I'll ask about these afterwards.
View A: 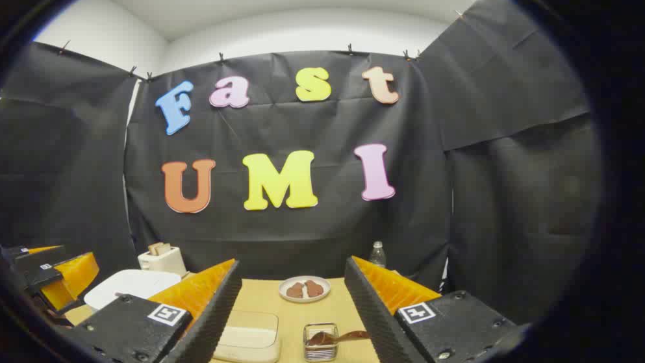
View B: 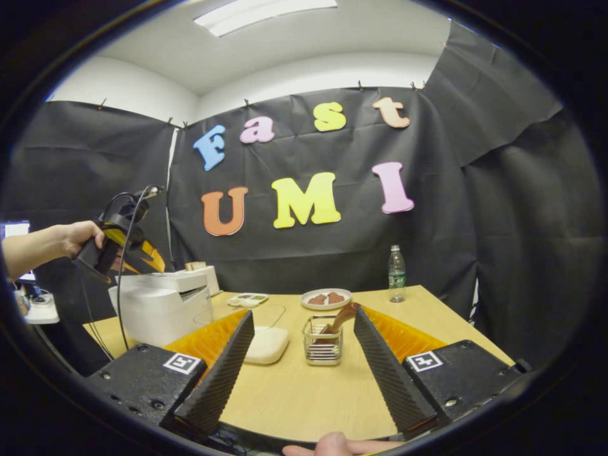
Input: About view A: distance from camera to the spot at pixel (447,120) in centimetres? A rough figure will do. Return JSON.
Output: {"answer_cm": 98}
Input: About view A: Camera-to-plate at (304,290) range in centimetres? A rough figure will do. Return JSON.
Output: {"answer_cm": 73}
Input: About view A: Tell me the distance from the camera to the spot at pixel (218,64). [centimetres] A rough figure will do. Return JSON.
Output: {"answer_cm": 100}
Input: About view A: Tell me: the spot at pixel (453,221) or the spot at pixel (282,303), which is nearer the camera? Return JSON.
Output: {"answer": "spot at pixel (282,303)"}
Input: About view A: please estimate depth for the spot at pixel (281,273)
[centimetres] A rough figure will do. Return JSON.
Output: {"answer_cm": 93}
